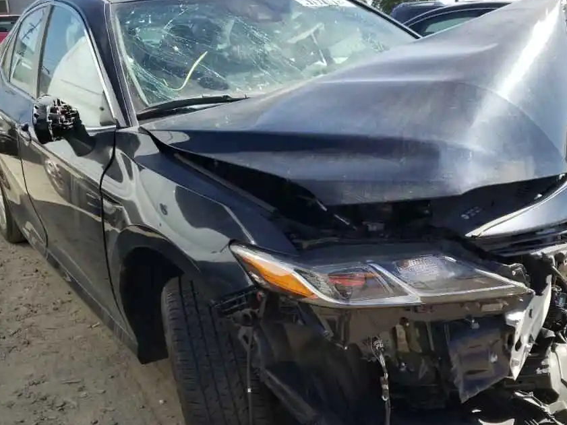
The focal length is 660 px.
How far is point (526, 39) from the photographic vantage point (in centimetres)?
266

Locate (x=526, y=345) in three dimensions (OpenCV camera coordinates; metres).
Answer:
(0.75, 0.41, 1.97)

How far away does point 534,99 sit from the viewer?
7.76 ft

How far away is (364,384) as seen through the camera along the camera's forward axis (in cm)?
202

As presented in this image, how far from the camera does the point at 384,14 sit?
13.1ft

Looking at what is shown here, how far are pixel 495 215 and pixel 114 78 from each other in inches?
64.6

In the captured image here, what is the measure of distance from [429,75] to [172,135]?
37.3 inches

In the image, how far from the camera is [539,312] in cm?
203

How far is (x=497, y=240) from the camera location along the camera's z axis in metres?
1.92

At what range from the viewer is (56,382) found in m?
3.34

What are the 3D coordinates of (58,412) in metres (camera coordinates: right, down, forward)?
(-1.03, 0.93, 3.09)

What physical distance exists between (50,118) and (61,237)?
83 cm

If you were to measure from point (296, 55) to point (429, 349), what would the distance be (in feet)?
5.83

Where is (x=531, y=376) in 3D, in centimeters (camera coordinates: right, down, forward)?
(82, 54, 212)

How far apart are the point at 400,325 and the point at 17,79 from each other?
128 inches

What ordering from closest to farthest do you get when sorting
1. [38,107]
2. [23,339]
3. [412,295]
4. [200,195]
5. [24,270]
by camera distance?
[412,295], [200,195], [38,107], [23,339], [24,270]

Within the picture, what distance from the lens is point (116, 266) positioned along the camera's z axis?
8.61ft

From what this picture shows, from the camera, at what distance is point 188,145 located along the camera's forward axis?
2.26m

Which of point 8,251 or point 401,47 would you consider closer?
point 401,47

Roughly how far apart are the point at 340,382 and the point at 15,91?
120 inches

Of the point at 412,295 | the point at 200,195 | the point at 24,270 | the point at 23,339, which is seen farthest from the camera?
the point at 24,270

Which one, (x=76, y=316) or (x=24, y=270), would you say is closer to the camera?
(x=76, y=316)

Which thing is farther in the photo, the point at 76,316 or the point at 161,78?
the point at 76,316
